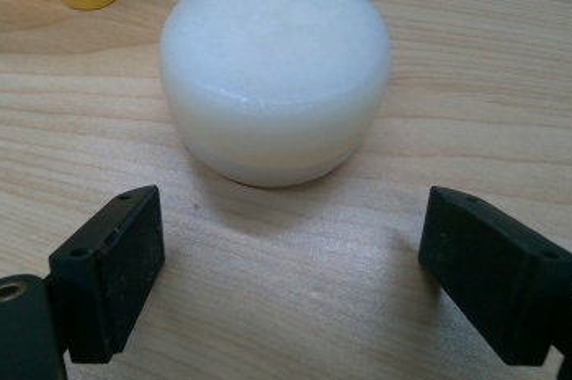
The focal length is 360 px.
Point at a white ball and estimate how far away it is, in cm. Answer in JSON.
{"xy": [277, 64], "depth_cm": 8.8}
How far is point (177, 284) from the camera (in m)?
0.10
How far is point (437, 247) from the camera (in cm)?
8.5
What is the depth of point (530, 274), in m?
0.06
